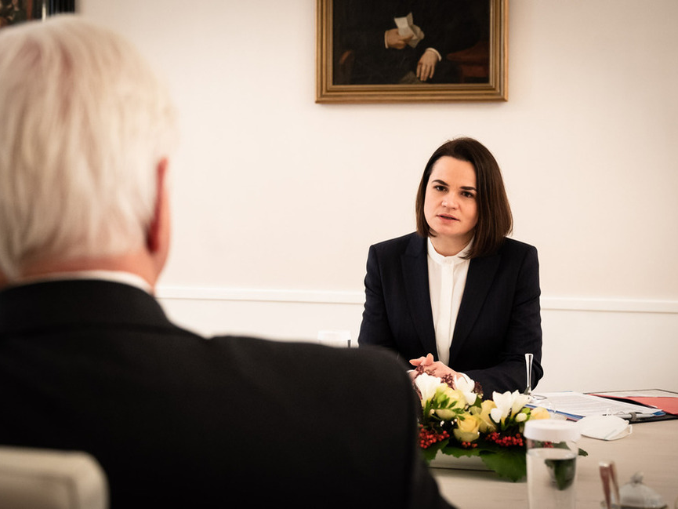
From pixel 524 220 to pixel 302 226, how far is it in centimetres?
126

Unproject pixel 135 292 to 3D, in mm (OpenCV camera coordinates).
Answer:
(-216, 41, 778)

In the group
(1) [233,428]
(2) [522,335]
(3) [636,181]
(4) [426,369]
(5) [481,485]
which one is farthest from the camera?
(3) [636,181]

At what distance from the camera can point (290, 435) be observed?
2.44 feet

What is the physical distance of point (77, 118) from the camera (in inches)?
29.6

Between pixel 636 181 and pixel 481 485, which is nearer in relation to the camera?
pixel 481 485

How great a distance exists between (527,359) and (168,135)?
1.70 meters

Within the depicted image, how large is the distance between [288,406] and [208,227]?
3.74 meters

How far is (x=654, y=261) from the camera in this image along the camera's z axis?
13.2 feet

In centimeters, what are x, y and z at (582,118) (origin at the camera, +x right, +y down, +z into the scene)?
(134, -75, 408)

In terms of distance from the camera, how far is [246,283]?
14.3 feet

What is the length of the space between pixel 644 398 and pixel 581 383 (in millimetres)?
1538

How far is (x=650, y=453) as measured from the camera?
1803 millimetres

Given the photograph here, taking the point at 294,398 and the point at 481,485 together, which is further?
the point at 481,485

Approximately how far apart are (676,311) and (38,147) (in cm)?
386

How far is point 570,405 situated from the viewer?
2.33 metres

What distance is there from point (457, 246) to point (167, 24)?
2498 mm

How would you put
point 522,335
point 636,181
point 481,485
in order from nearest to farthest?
1. point 481,485
2. point 522,335
3. point 636,181

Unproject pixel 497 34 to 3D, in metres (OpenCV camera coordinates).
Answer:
(0.86, -1.20, 4.02)

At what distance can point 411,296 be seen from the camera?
289cm

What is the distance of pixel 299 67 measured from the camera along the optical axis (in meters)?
4.29

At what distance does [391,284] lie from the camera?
2931 millimetres
